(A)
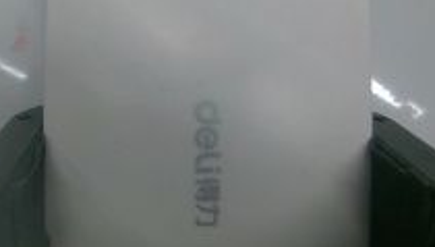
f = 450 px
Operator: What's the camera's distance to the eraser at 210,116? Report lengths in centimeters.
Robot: ~7.8 centimetres.
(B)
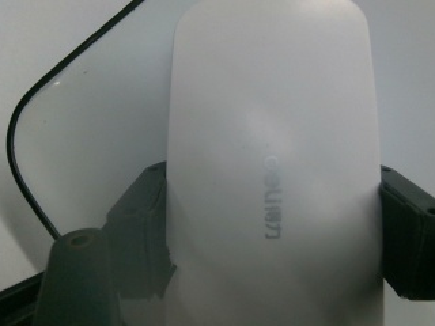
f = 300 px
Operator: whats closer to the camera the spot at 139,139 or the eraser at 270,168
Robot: The eraser at 270,168.
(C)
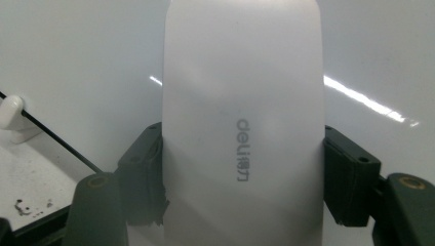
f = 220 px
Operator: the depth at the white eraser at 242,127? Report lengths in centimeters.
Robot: ~7.7 centimetres.
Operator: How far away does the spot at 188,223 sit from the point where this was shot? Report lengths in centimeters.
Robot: ~8.0 centimetres.
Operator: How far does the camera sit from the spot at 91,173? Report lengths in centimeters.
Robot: ~15.5 centimetres.
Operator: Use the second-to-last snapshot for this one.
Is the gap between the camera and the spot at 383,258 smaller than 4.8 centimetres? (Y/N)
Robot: N.
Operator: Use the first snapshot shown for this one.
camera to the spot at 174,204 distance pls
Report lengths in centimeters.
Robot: ~7.8 centimetres.
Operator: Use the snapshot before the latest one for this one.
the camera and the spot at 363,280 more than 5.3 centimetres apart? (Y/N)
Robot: Y.
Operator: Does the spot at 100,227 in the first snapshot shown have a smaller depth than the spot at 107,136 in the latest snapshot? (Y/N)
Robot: Y.
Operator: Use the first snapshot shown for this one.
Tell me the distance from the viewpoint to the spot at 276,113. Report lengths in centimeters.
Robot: ~8.0 centimetres.
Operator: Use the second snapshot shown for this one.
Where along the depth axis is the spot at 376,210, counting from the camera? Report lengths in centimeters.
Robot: ~7.3 centimetres.
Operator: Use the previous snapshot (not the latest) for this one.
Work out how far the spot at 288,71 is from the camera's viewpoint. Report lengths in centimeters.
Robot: ~8.0 centimetres.
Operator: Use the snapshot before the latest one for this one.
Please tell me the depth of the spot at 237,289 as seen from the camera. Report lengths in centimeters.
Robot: ~7.2 centimetres.
